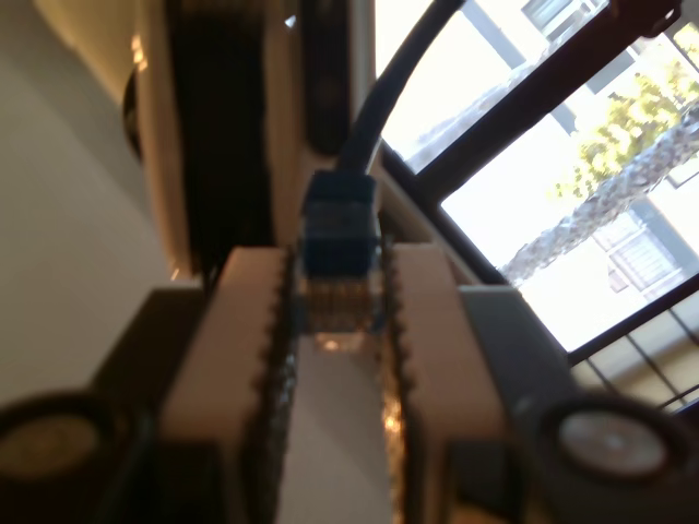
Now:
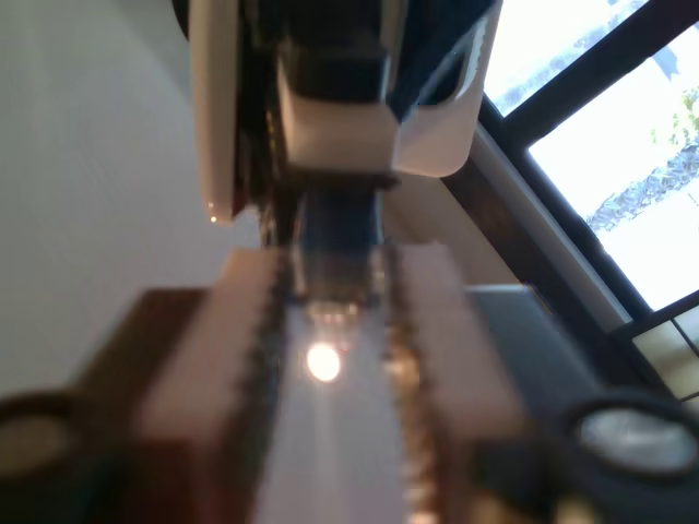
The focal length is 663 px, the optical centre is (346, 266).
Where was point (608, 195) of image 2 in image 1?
[521, 246]
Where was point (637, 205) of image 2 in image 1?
[548, 254]
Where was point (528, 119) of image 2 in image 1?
[439, 175]
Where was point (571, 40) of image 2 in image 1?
[476, 102]
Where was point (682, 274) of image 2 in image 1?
[594, 317]
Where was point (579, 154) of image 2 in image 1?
[491, 207]
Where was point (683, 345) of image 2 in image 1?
[600, 383]
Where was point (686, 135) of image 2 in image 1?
[589, 188]
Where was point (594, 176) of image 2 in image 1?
[507, 228]
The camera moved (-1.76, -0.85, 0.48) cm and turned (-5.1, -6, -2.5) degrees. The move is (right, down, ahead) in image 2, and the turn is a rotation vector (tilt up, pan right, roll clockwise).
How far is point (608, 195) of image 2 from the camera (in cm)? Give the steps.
In image 1: (521, 246)
Lens distortion: small
With the camera's turn undone = (521, 246) rotated by (5.1, 6, 2.5) degrees = (601, 194)
Parallax in x = 601 - 608 = -7 px, too small to triangulate
Depth by eye ≈ 255.8 cm
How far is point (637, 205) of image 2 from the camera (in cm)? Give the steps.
In image 1: (548, 254)
Lens distortion: small
With the camera's turn undone = (548, 254) rotated by (5.1, 6, 2.5) degrees = (630, 204)
Parallax in x = 630 - 637 = -7 px, too small to triangulate
Depth by eye ≈ 247.8 cm
